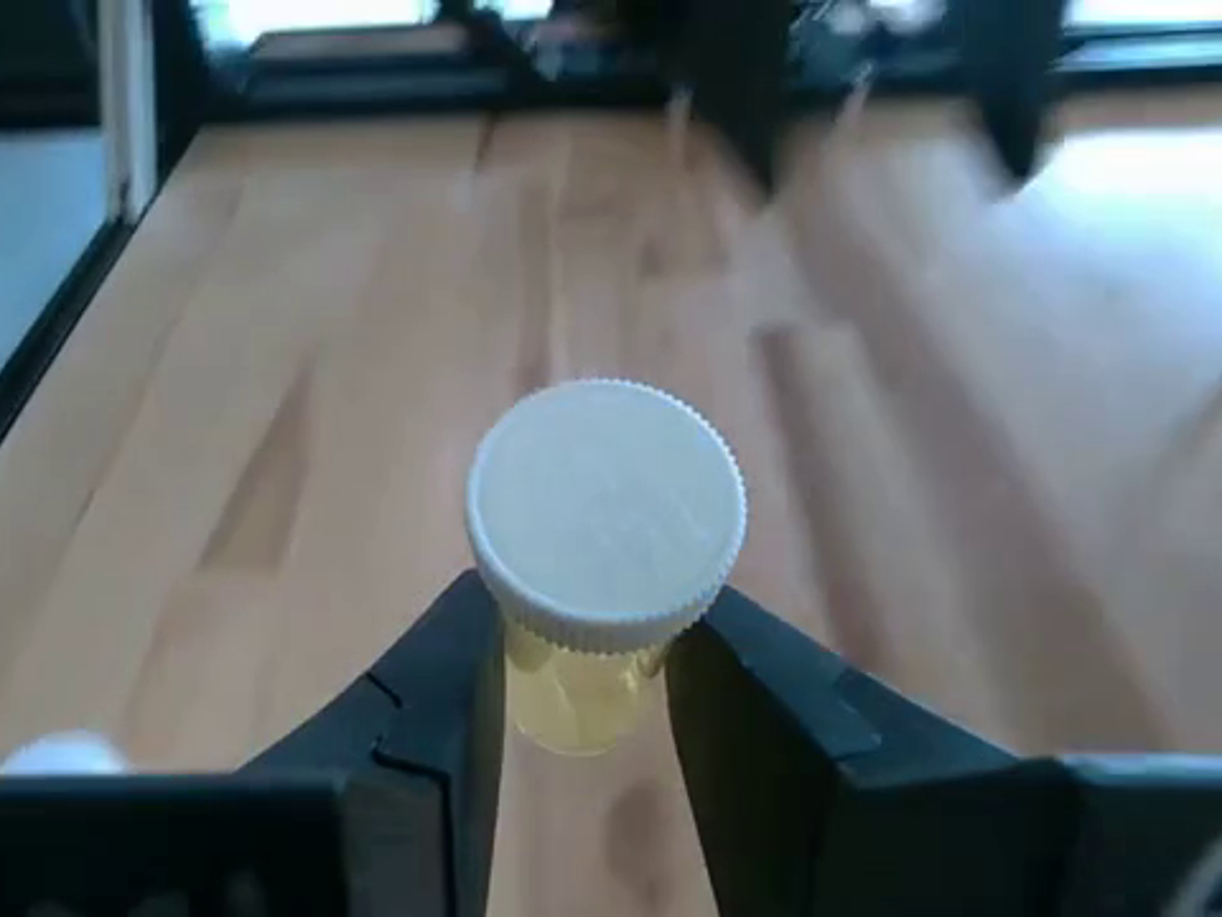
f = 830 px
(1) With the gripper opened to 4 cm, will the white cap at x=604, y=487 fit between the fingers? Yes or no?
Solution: Yes.
